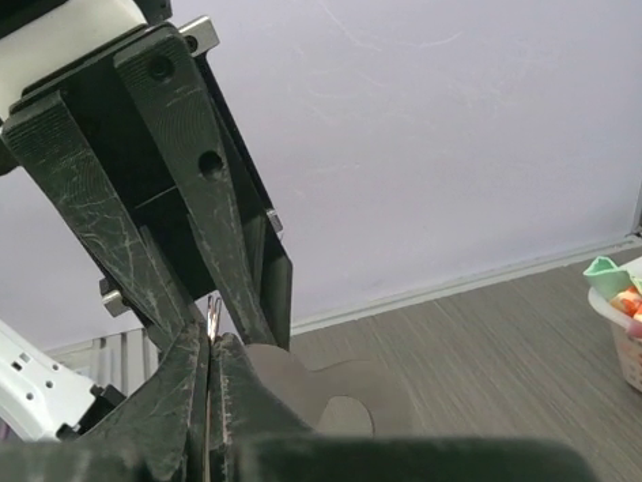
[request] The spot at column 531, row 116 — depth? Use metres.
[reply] Approximately 0.809 metres
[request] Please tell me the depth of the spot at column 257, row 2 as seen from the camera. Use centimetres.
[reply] Approximately 64.8 centimetres
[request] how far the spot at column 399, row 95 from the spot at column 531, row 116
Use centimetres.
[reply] Approximately 18.3 centimetres
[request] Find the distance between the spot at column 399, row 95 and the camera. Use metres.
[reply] Approximately 0.745 metres
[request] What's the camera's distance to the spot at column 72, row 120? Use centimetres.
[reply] Approximately 16.9 centimetres
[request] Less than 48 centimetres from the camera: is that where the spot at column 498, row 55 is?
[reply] Nope
